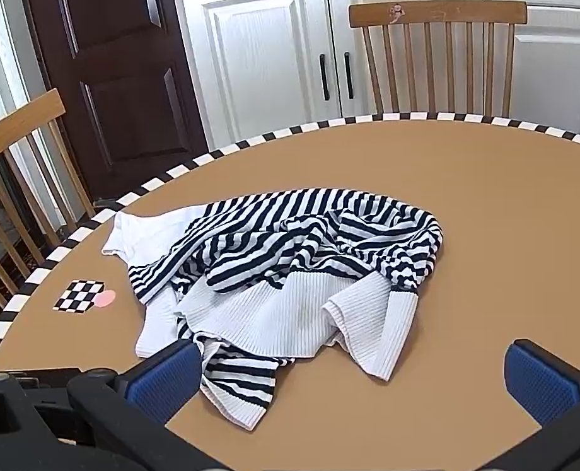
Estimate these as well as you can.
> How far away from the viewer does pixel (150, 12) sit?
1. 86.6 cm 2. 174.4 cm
2
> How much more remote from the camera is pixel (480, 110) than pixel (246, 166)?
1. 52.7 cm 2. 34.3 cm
1
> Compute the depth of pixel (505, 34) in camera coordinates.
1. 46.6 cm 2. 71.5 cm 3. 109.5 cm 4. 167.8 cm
3
